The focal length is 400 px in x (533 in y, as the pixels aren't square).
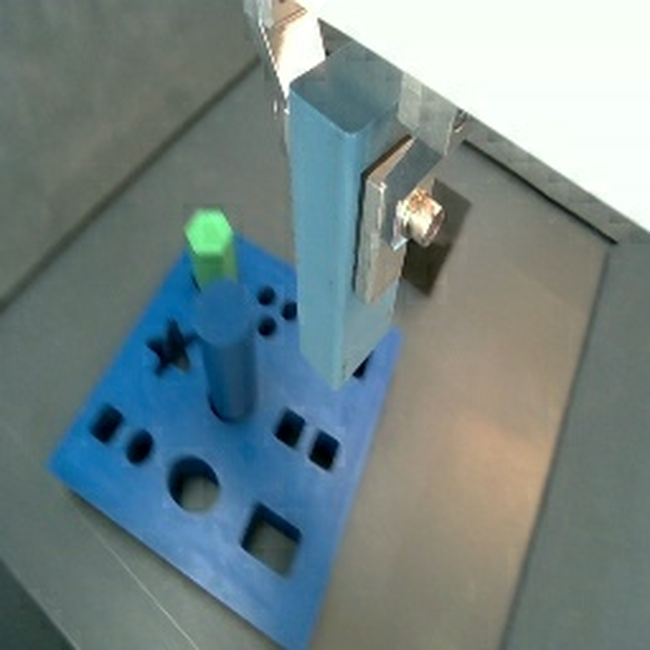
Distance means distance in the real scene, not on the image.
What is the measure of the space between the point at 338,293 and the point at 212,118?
49.3 cm

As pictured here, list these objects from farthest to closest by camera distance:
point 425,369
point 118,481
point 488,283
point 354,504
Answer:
point 488,283 > point 425,369 > point 354,504 > point 118,481

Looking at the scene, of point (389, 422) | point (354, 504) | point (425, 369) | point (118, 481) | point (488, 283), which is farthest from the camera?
point (488, 283)

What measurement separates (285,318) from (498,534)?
0.260 metres

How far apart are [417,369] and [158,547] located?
0.283 metres

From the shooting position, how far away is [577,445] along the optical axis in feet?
1.323

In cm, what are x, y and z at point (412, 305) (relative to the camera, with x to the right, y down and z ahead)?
(11.2, -1.9, 47.0)

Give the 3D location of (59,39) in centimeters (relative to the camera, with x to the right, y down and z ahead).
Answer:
(-28.6, -24.0, 43.6)

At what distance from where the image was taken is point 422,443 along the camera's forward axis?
1.328ft

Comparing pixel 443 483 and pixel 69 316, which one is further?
pixel 69 316

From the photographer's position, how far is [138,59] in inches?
19.44

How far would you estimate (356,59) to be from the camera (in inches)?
4.69

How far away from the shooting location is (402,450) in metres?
0.399

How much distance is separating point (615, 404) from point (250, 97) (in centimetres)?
54.7

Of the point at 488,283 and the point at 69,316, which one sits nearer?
the point at 69,316

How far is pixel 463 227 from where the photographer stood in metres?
0.528

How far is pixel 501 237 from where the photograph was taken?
0.528 metres

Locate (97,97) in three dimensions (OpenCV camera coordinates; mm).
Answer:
(-260, -204, 465)

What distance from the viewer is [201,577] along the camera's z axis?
294mm

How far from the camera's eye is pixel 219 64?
1.875 feet

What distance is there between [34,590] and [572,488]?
48.3 centimetres

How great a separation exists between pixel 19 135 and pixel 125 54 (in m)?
0.144

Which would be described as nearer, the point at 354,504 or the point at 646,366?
the point at 354,504
